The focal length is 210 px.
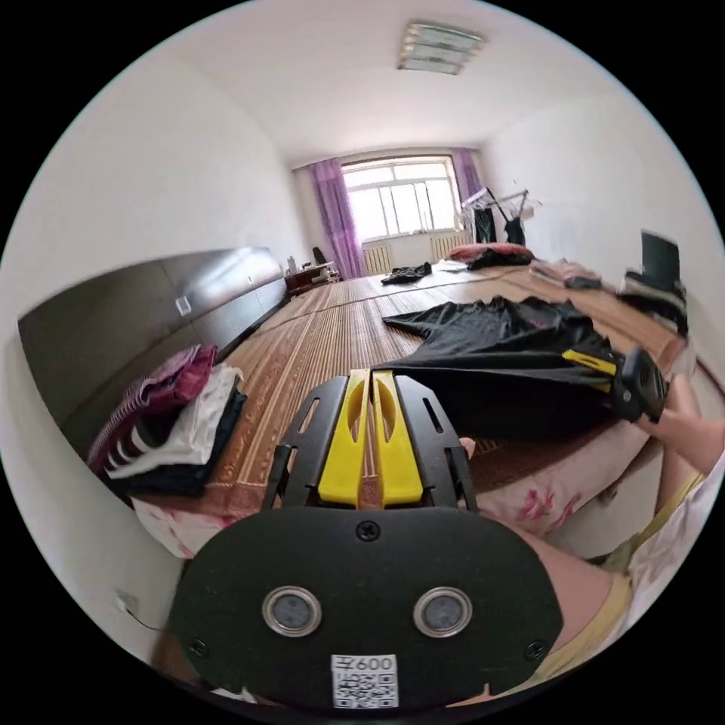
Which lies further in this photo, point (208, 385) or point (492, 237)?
point (492, 237)

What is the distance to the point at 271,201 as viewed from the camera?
2.613 m

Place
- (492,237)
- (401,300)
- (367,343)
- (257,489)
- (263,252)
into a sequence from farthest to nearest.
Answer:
(492,237)
(263,252)
(401,300)
(367,343)
(257,489)

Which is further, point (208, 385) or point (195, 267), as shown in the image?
point (195, 267)

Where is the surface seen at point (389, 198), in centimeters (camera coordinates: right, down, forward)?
(58.6, -428.0, 437.0)

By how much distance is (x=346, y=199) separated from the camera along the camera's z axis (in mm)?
4110

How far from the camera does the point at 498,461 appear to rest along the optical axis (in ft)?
1.074

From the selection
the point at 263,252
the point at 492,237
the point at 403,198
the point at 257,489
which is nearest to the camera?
the point at 257,489

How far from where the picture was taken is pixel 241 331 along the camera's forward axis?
5.021ft

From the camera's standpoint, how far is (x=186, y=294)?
3.251 ft

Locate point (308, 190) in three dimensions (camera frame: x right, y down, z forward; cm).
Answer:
(-137.5, -425.4, 394.2)

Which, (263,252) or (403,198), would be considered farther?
(403,198)

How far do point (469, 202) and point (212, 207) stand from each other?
14.959ft

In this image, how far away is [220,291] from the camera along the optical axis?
1.332 meters

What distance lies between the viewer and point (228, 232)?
5.277 feet

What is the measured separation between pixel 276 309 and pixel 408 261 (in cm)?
413.1

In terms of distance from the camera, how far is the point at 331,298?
1797 mm

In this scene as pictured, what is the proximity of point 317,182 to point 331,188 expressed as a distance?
38.1cm

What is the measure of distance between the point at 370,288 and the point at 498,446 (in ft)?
5.459

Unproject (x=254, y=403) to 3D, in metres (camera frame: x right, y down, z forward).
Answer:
(-0.380, 0.118, 0.668)

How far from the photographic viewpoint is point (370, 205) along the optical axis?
4448 mm

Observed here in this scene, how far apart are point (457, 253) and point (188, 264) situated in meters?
2.463

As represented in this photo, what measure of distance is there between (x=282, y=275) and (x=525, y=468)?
310.5 centimetres
